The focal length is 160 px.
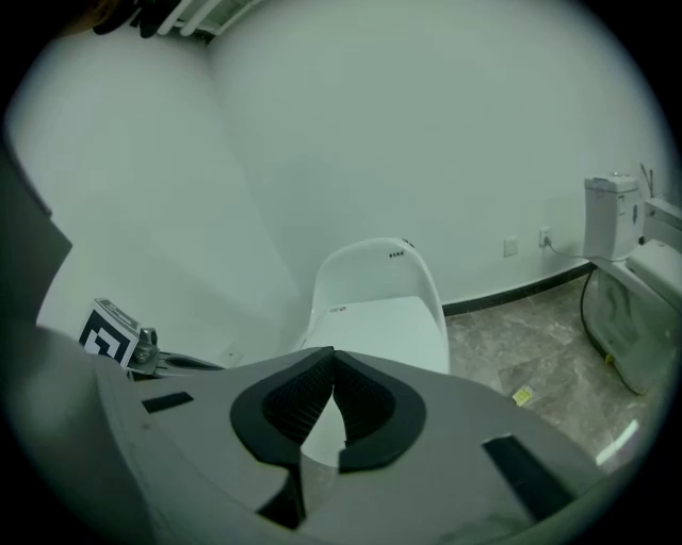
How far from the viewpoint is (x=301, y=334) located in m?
0.960

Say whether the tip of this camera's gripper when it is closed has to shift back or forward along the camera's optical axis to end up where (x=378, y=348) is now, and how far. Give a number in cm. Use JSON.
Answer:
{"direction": "forward", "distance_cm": 22.0}

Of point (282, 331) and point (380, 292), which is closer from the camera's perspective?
point (380, 292)

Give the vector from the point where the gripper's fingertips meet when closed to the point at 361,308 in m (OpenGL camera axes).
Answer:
(0.073, -0.057, -0.364)

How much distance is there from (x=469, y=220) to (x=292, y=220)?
0.878 m

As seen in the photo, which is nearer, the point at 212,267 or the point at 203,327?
the point at 203,327

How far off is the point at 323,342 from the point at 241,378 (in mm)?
378

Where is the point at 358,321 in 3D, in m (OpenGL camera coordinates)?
(0.051, -0.137, -0.422)

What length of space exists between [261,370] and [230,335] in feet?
2.355

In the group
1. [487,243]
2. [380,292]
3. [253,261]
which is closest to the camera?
[380,292]

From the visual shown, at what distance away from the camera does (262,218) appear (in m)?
0.890

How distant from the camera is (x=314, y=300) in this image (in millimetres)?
546

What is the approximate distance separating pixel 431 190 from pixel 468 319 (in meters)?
0.685

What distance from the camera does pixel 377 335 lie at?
1.177ft

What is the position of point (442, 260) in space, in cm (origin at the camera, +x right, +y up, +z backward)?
(49.1, 5.4, -69.1)

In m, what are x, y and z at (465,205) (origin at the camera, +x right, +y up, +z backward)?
(0.541, 0.284, -0.563)

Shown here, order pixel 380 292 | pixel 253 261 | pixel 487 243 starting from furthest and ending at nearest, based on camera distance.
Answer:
1. pixel 253 261
2. pixel 487 243
3. pixel 380 292

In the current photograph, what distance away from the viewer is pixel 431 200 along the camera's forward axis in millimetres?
606

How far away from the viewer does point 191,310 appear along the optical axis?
47.9 cm

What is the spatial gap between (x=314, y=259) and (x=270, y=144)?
0.695 meters

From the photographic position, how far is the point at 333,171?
682 millimetres

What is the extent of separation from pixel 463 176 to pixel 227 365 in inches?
49.93

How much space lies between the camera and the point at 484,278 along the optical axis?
64.8cm

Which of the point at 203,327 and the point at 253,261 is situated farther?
the point at 253,261

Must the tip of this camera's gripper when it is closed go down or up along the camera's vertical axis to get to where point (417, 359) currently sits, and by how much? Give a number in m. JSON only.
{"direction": "down", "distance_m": 0.117}

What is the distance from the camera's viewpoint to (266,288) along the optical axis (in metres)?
0.826

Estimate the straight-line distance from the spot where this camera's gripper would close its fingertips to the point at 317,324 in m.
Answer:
0.412
